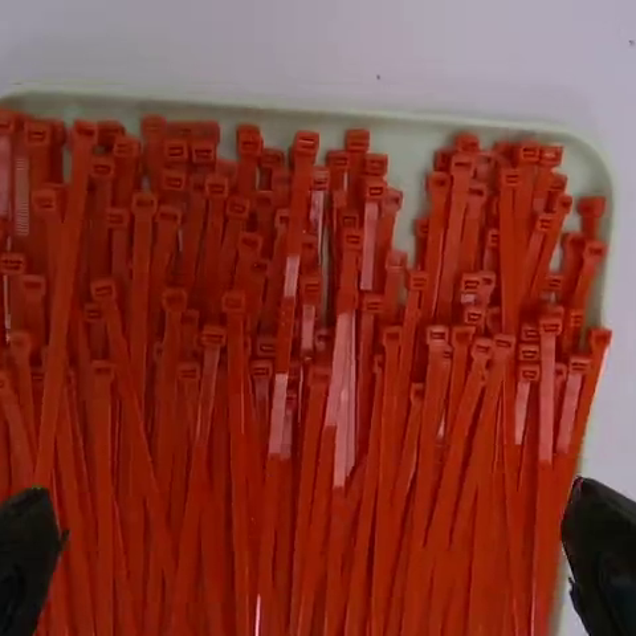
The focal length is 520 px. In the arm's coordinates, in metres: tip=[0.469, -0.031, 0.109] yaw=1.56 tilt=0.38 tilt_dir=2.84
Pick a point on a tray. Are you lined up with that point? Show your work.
Tray: pixel (410, 126)
Going straight down, the gripper lands at: (278, 382)
Error right in the image ~ 0.056 m
Error up in the image ~ 0.104 m
Image right, in the arm's axes = (cos(yaw), sin(yaw)) = (cos(1.56), sin(1.56)) = (0.011, 1.000)
Image up, in the arm's axes = (-sin(yaw), cos(yaw)) = (-1.000, 0.011)
Move = error right * image right + error up * image up = 0.056 * (0.011, 1.000) + 0.104 * (-1.000, 0.011) = (-0.103, 0.057) m
Target = tip + move = (0.469, -0.031) + (-0.103, 0.057) = (0.366, 0.026) m
Distance to move = sqrt((-0.103)**2 + 0.057**2) = 0.118 m
Lined up (within 0.02 m)? 0.118 >= 0.02, so no
